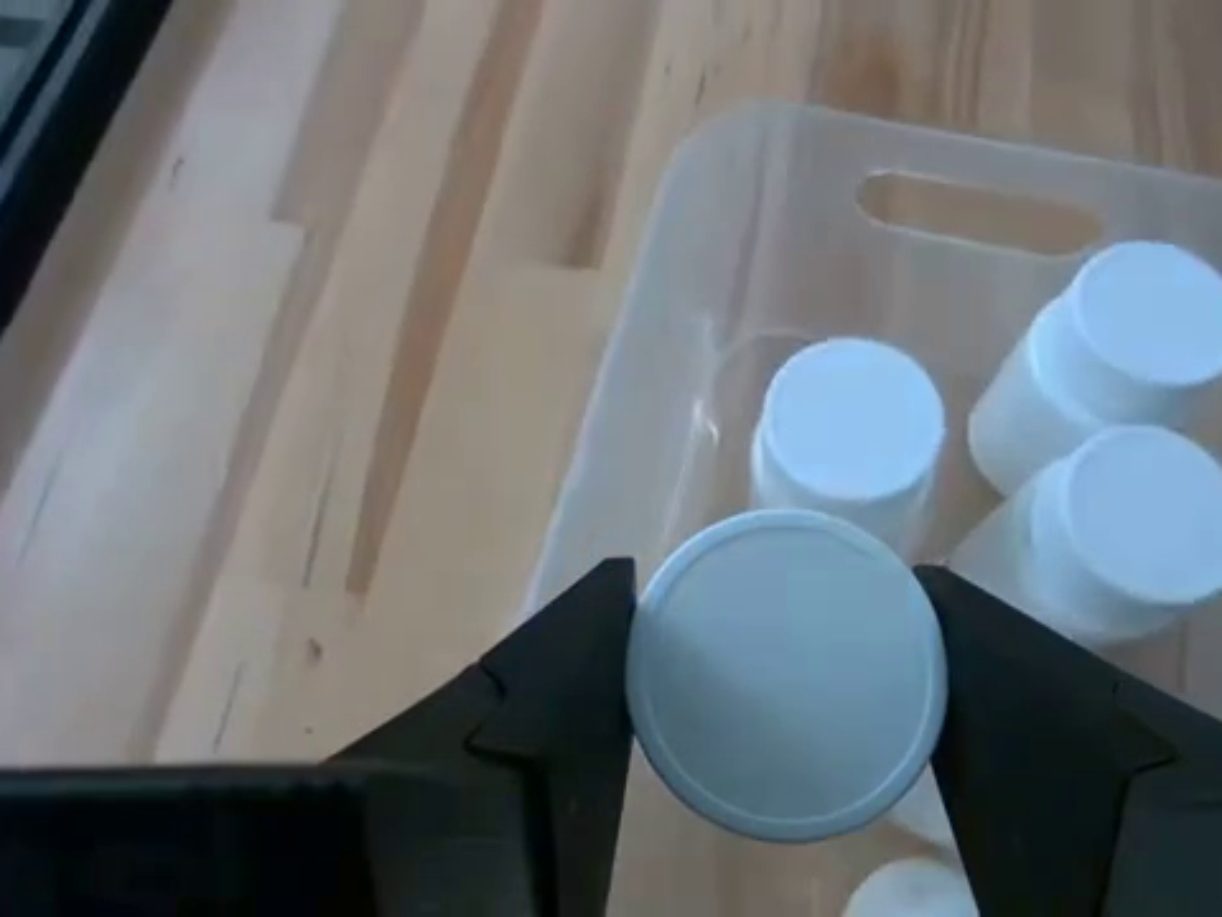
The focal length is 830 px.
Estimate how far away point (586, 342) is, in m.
0.254
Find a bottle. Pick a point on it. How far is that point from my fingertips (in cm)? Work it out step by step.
Where the fingertips would meet: pixel (787, 610), depth ≈ 11.0 cm
Bottle: pixel (1131, 342), depth ≈ 16.7 cm
Forward = object depth - fingertip depth = 16.7 - 11.0 = 5.7 cm
Right of the fingertips ≈ 7.5 cm
Down from the fingertips ≈ -4.4 cm
Total distance = sqrt(forward^2 + right^2 + down^2) = sqrt(5.7^2 + 7.5^2 + (-4.4)^2) = 10.4 cm
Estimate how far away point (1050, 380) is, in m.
0.182
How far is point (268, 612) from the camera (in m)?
0.226
